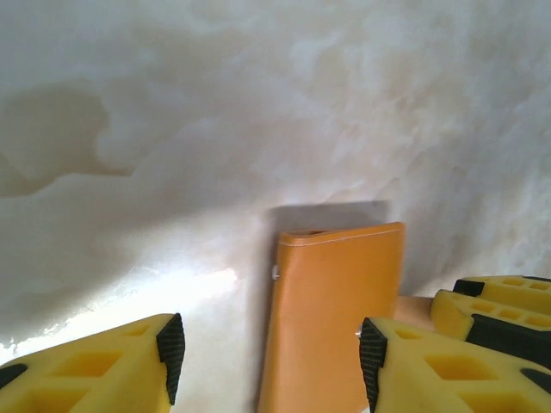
- What is the distance between the camera and point (42,119) (centimetres)? Reply in plain English.
- Close to 8.9 centimeters.
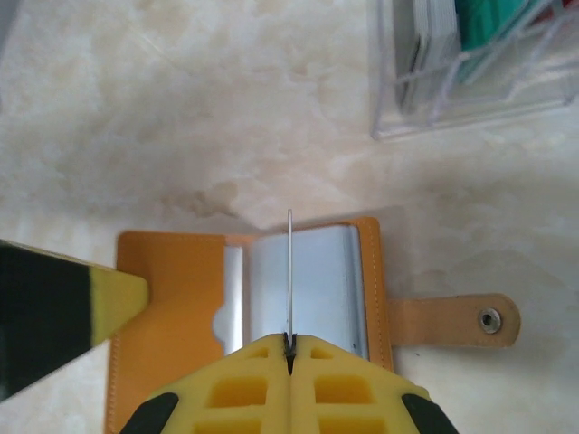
- What is the distance between the camera and point (501,99) (centimetres)? Reply in plain English.
- Close to 18.0 centimeters.
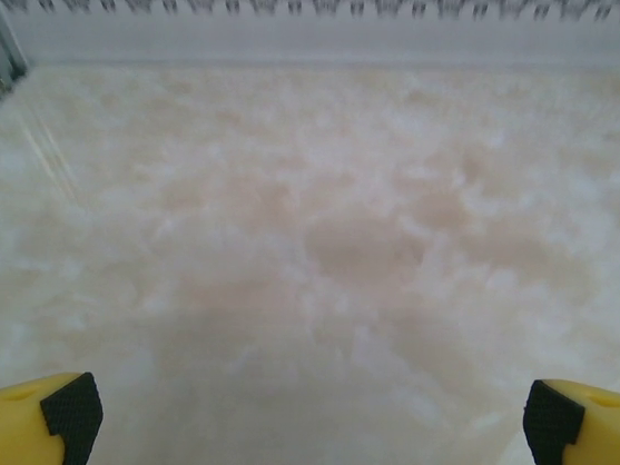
- What is the distance between the camera and point (582,287) (centimetres)? Reply in plain English.
- Close to 24.8 centimeters.
